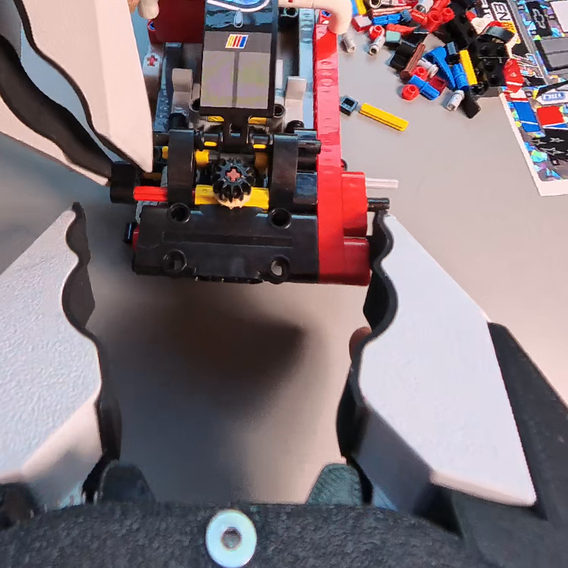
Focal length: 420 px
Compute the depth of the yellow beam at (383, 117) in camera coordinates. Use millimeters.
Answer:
Roughly 201 mm from the viewpoint.
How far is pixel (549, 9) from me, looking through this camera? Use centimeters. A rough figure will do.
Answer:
Looks like 24 cm.
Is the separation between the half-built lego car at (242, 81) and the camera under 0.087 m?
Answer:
no
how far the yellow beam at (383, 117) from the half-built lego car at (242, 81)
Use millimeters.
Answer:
About 100 mm apart.
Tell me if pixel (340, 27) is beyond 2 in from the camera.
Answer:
yes
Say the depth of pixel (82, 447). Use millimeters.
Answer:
67 mm, roughly.
